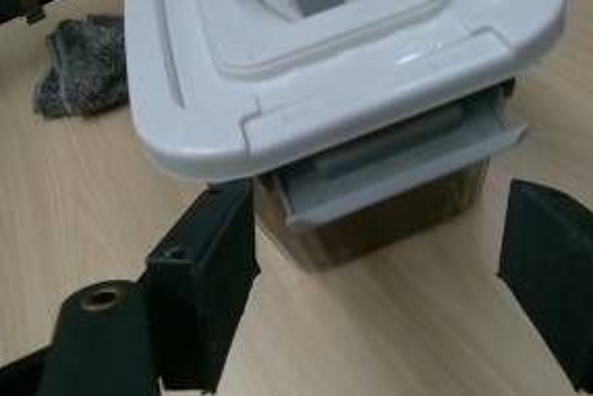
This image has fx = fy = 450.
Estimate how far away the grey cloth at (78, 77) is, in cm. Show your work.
Physical size ~ 8.4 cm
Opposite edges: (75, 20), (81, 115)
Apparent size = sqrt((81 - 75)**2 + (115 - 20)**2) = 95 px
Depth = focal length * physical size / apparent size = 450 * 8.4 / 95 = 39.8 cm
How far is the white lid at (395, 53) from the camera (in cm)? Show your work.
Physical size ~ 16.3 cm
Opposite edges: (127, 53), (544, 53)
Apparent size = 544 - 127 = 417 px
Depth = focal length * physical size / apparent size = 450 * 16.3 / 417 = 17.6 cm
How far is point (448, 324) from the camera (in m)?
0.228
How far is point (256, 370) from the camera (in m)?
0.232
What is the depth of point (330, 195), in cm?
16.1
